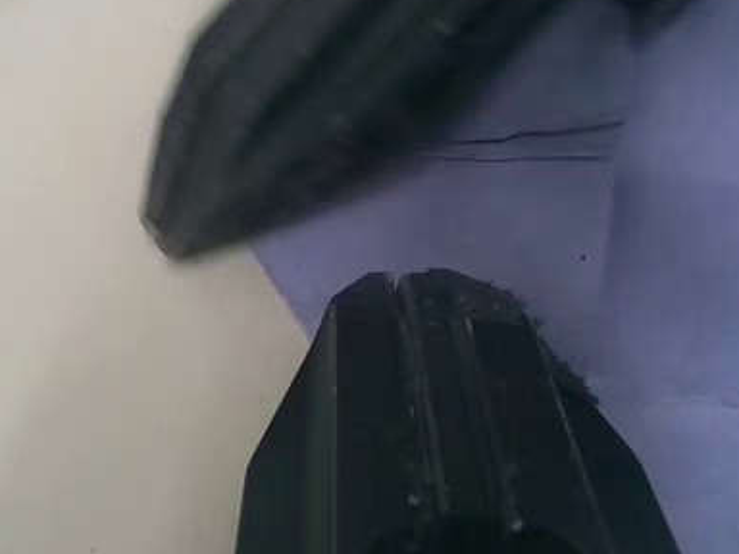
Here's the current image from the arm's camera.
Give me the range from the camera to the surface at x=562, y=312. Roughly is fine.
4 in.
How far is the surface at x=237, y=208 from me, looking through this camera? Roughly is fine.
4 in.
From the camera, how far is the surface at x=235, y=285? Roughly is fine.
4 in.
